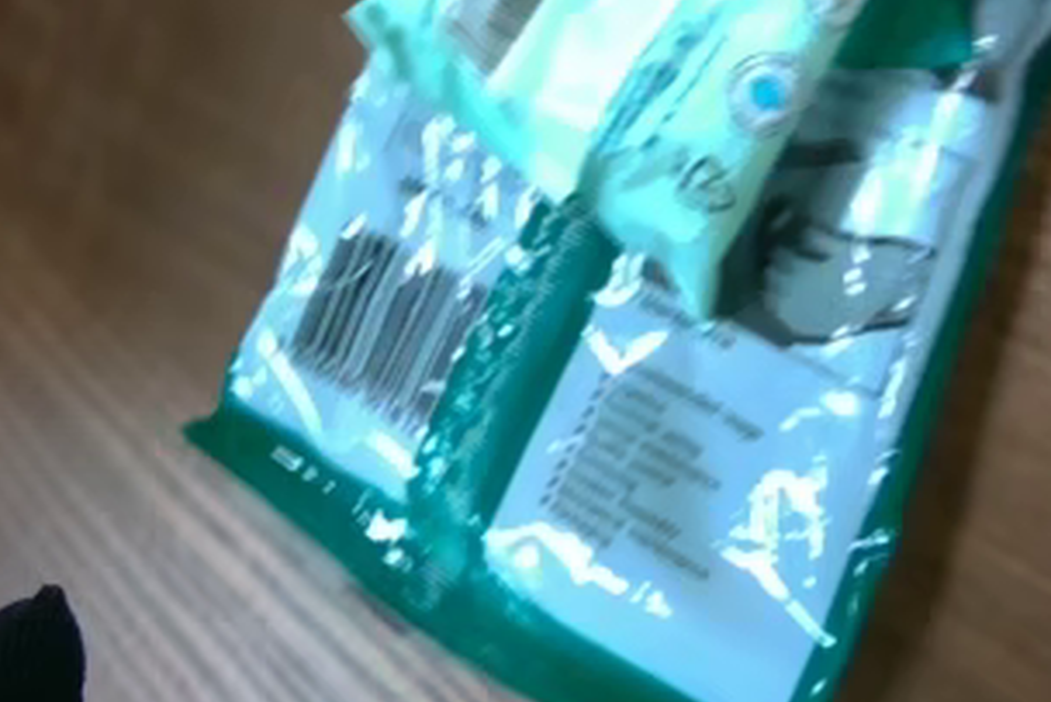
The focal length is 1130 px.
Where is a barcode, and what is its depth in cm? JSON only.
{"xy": [385, 319], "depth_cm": 22.1}
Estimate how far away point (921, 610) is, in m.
0.182
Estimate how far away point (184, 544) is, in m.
0.258
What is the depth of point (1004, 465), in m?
0.179
